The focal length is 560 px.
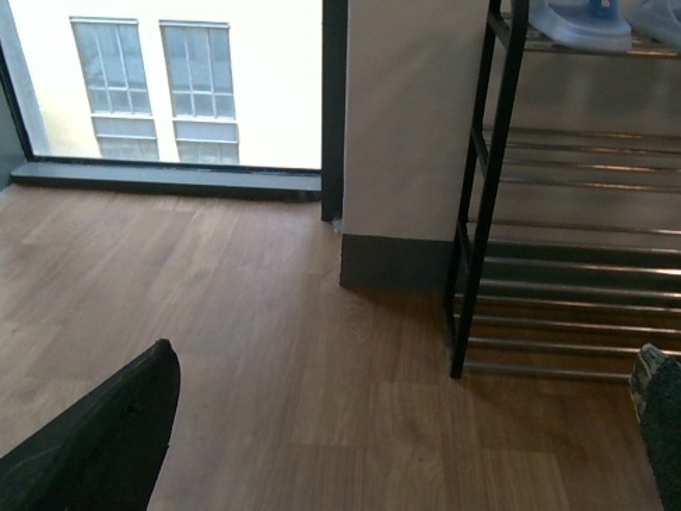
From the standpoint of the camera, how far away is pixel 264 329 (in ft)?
2.92

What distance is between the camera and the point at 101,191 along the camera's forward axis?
4.526 feet

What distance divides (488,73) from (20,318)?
822 millimetres

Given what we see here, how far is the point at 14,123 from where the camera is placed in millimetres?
1459

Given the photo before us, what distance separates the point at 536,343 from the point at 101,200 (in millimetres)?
987

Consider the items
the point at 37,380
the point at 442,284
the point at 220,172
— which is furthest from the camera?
the point at 220,172

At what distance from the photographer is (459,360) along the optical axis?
80.2 centimetres

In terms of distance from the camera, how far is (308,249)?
1100 mm

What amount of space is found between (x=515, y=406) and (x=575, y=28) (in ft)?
1.59

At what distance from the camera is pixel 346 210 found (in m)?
0.99

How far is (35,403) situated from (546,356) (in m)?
0.73

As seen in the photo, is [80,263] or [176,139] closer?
[80,263]

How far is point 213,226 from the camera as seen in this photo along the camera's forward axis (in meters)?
1.18

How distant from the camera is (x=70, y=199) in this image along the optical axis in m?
1.29

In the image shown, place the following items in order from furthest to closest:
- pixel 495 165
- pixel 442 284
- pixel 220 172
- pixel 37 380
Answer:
pixel 220 172 > pixel 442 284 > pixel 37 380 > pixel 495 165

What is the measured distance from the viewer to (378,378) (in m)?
0.80

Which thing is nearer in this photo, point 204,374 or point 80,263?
point 204,374

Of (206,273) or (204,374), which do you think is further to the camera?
(206,273)

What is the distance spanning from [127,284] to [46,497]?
98.8 cm

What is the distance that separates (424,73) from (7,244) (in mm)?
878

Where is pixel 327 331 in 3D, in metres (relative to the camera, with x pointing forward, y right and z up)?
(0.887, -0.020, -0.119)

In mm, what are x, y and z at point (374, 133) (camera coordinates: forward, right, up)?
(903, 55, 198)

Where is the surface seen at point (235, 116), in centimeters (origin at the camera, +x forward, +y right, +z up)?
(148.0, -27.8, 36.8)
